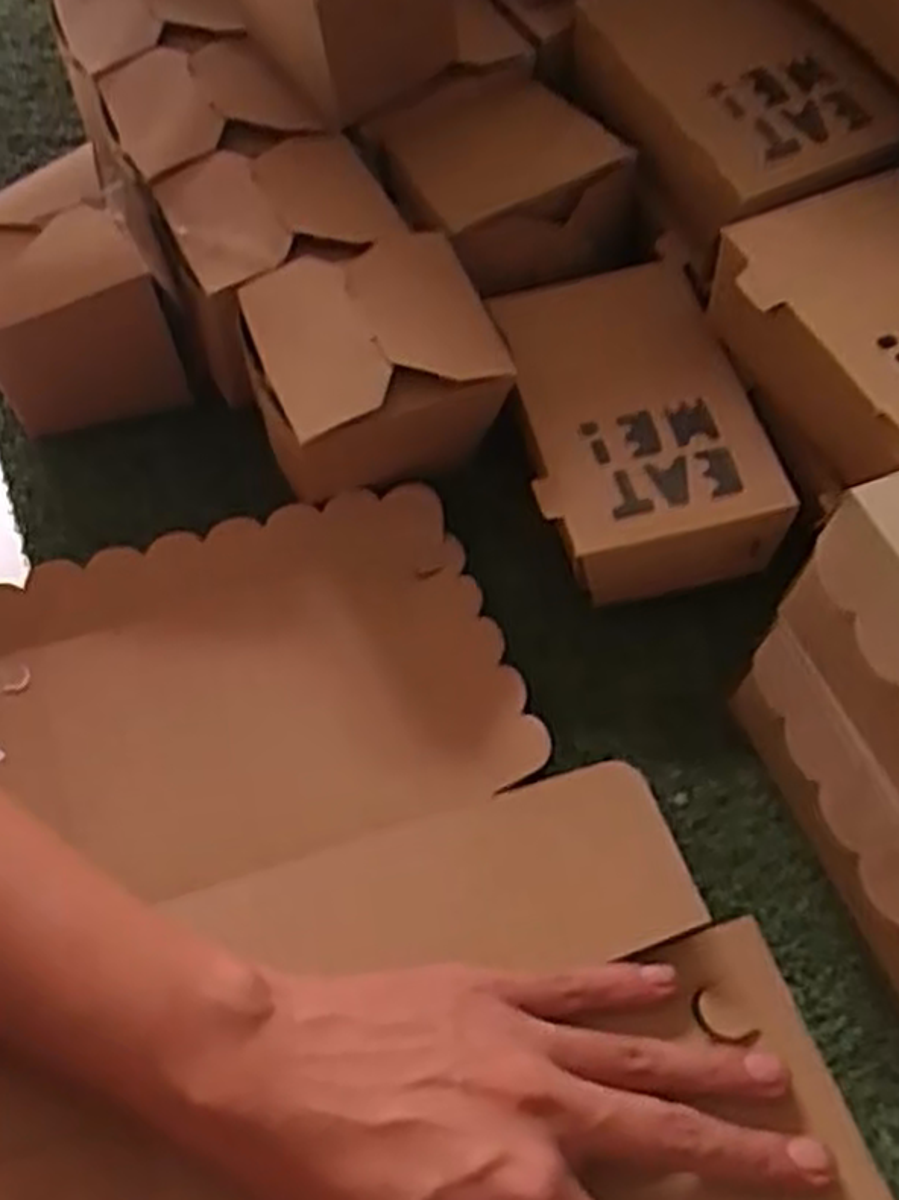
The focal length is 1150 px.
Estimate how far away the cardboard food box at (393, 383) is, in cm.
50.1
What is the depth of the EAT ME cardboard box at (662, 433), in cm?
50.4
